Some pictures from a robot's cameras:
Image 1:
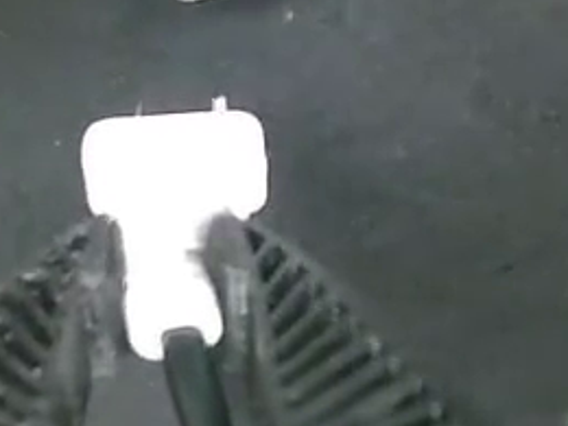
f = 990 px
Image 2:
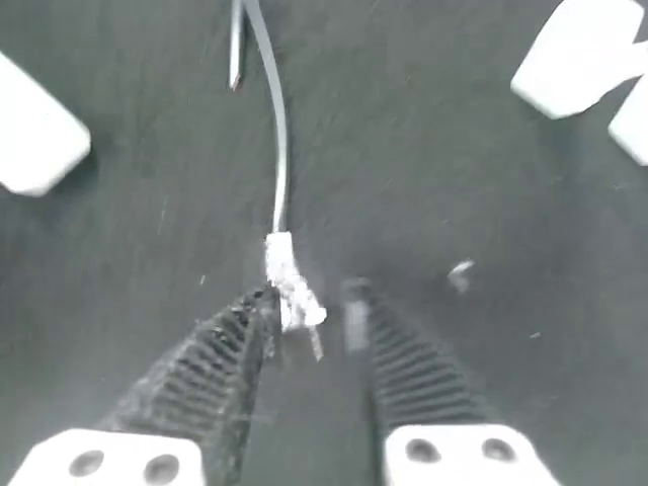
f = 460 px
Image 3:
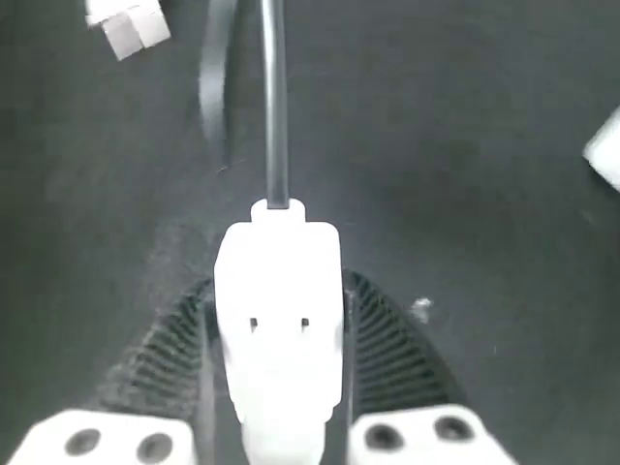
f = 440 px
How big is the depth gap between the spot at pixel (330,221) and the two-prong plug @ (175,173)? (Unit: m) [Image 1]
Approximately 0.079 m.
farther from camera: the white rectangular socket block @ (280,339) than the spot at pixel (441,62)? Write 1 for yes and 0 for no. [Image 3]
0
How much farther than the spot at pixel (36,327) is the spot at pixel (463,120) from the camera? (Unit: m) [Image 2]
Close to 0.028 m.
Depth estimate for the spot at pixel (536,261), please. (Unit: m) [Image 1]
Somewhere near 0.230 m.
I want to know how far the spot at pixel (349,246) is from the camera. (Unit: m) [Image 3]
About 0.213 m from the camera.
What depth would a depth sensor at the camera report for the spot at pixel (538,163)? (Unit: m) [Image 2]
About 0.209 m.
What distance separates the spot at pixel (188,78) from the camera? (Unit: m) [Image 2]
The camera is 0.179 m from the spot at pixel (188,78).
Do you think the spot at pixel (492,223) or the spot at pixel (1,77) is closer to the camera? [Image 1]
It's the spot at pixel (1,77).
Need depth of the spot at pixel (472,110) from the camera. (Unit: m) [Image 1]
Depth: 0.211 m.
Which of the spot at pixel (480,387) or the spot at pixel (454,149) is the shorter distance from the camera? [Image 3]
The spot at pixel (454,149), it seems.
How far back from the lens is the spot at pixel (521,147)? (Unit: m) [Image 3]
Roughly 0.202 m from the viewpoint.
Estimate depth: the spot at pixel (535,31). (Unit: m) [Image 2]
0.205 m.
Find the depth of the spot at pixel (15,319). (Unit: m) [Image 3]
0.218 m from the camera.
